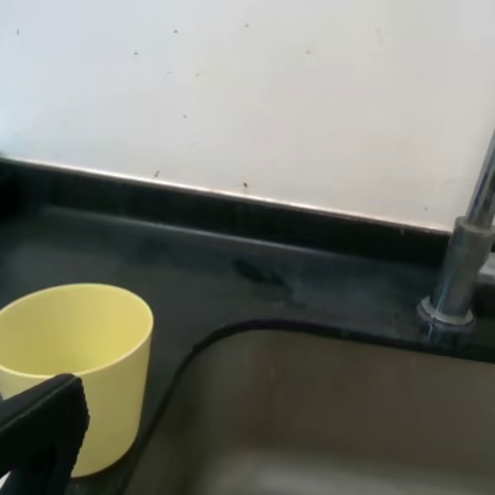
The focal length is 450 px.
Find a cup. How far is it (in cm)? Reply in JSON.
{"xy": [74, 329], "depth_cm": 26.3}
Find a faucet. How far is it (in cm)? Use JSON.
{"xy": [475, 266], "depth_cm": 39.5}
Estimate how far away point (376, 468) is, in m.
0.321
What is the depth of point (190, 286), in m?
0.417
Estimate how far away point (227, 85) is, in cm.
45.2
